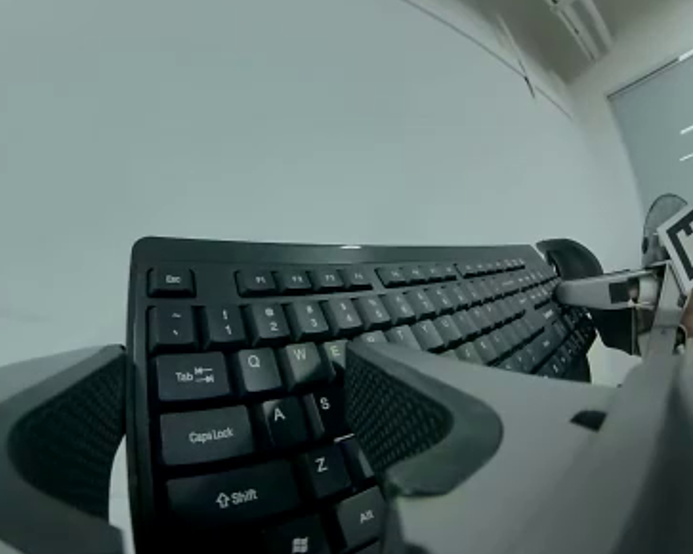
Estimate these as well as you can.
Input: From the camera, how far is the spot at (453, 184)?
1. 84.4 centimetres 2. 154.3 centimetres 3. 282.0 centimetres
Output: 1
Input: At what distance from the camera does the spot at (39, 176) appear?
1. 27.1 centimetres 2. 8.0 centimetres 3. 14.8 centimetres 4. 4.4 centimetres
Output: 1
Input: How far is the spot at (432, 146) from where the picture was taken?
1. 45.1 centimetres 2. 80.5 centimetres
Output: 2
Input: how far is the spot at (54, 50) from the spot at (113, 253) in real life
1. 45.4 centimetres 2. 68.5 centimetres
Output: 1
